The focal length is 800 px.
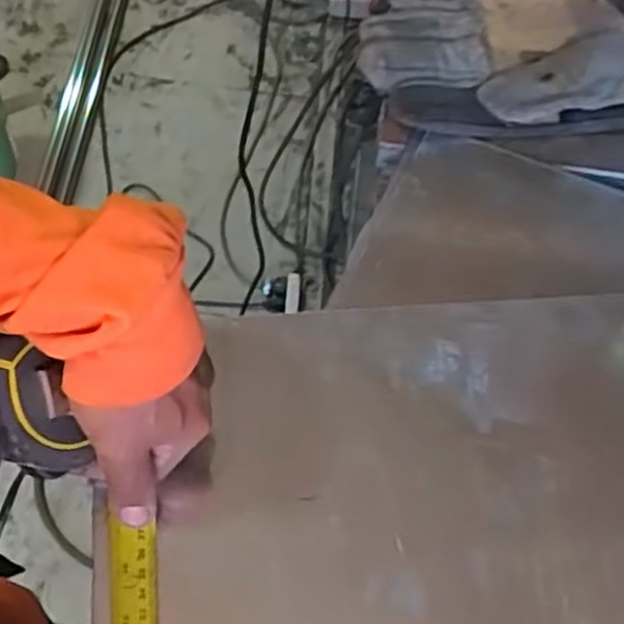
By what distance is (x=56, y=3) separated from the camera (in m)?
1.938

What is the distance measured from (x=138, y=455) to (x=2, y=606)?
0.535ft

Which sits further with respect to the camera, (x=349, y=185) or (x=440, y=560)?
(x=349, y=185)

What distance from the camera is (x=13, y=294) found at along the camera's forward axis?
1.014 ft

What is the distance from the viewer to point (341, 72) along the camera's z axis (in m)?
1.816

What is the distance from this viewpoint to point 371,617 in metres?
0.390

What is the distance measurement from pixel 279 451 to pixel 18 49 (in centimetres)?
176.5

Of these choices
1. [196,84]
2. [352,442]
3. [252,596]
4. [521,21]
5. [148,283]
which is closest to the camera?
[148,283]

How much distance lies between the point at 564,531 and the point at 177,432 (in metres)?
0.210

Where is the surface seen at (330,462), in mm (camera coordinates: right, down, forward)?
(9, 82, 434)

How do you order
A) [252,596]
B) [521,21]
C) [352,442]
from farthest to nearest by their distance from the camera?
1. [521,21]
2. [352,442]
3. [252,596]

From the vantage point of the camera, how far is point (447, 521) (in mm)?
418

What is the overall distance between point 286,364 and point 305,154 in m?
1.351

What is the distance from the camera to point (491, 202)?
549 mm

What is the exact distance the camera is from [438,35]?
0.607m

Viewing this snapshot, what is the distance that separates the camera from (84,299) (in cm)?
30.6

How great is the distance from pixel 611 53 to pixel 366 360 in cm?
30.3

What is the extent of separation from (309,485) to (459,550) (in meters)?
0.083

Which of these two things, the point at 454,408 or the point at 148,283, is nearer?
the point at 148,283

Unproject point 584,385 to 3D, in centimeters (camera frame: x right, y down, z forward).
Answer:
(15.3, 4.3, 47.4)

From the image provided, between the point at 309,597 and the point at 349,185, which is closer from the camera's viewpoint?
the point at 309,597

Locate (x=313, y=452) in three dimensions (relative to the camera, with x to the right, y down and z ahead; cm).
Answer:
(0.0, 7.7, 43.7)

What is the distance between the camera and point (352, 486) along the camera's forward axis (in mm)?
427
